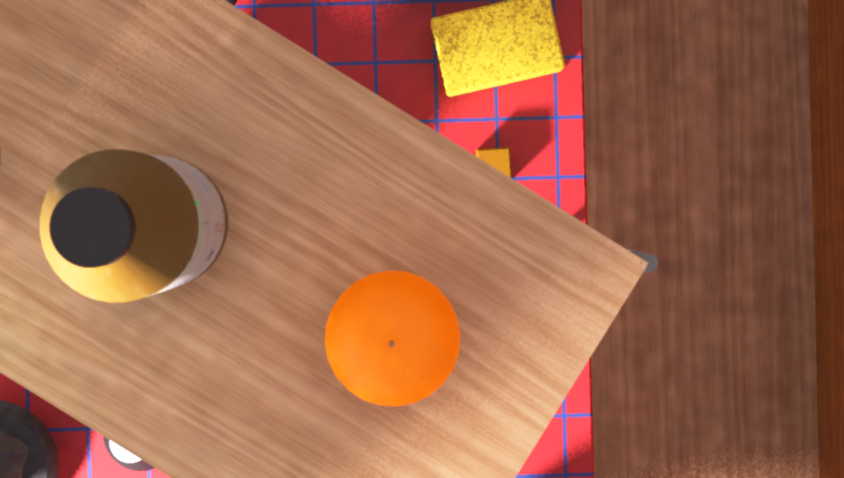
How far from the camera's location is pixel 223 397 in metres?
0.846

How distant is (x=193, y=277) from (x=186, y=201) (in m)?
0.105

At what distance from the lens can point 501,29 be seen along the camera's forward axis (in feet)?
4.627

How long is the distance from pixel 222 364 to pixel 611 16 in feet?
4.815

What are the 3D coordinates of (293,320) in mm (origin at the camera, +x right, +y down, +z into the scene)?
(-61, 39, 845)

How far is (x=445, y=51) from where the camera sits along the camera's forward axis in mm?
1411

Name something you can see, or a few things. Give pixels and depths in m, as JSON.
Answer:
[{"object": "sponge", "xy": [497, 45], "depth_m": 1.411}]

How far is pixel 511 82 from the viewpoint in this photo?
1431mm

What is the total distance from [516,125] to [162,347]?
65.0 cm

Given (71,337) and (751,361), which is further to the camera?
(751,361)

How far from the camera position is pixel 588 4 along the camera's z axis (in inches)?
87.94

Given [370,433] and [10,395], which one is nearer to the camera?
[370,433]

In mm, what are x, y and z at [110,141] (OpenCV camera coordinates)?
(-148, -46, 844)

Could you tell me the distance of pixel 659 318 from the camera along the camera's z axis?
2242 mm

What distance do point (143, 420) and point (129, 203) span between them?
0.196 meters

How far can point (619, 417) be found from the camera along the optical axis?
2.244 m

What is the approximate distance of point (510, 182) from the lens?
84.4 cm

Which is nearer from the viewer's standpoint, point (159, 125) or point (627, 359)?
point (159, 125)
